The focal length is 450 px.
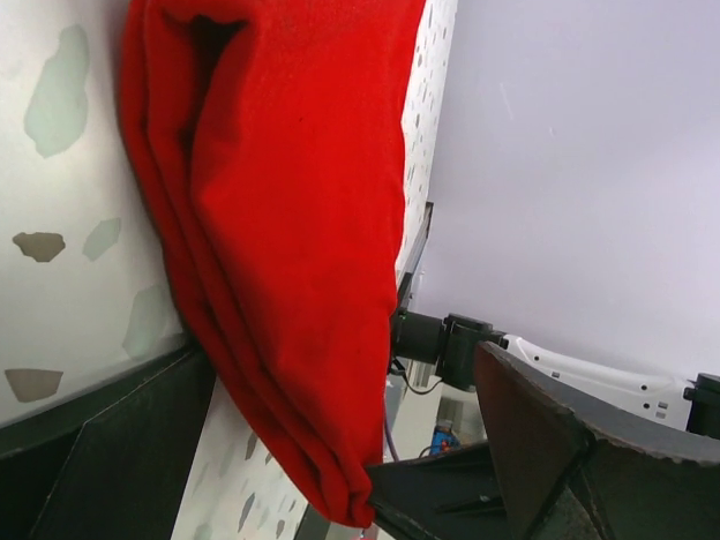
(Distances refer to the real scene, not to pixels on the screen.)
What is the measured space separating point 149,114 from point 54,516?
0.08 m

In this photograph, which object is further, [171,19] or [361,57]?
[361,57]

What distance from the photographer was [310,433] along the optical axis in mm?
158

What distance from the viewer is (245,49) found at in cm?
10.0

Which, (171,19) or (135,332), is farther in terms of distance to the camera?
(135,332)

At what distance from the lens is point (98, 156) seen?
0.09 m

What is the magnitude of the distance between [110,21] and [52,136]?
2.6cm

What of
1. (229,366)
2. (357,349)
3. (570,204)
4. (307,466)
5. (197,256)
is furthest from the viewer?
(570,204)

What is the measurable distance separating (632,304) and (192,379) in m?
0.84

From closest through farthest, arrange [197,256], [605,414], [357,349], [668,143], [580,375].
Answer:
[605,414]
[197,256]
[357,349]
[580,375]
[668,143]

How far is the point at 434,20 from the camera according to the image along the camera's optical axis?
1.436 ft

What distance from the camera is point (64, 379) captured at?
0.319ft

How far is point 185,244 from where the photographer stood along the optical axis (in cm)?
11.4

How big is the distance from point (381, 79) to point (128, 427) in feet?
0.60

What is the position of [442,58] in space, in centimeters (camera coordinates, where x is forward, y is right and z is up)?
(56.4, 10.4, 26.6)

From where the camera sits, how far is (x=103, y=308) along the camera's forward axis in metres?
0.10

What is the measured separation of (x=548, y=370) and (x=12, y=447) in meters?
0.52

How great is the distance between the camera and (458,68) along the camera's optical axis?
664mm

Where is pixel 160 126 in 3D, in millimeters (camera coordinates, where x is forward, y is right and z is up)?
(97, -43, 31)

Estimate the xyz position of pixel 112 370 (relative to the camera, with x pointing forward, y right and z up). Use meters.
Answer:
(0.111, -0.061, -0.025)

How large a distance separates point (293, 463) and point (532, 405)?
3.97 inches

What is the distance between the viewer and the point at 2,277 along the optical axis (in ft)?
0.26

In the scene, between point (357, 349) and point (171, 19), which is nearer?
point (171, 19)
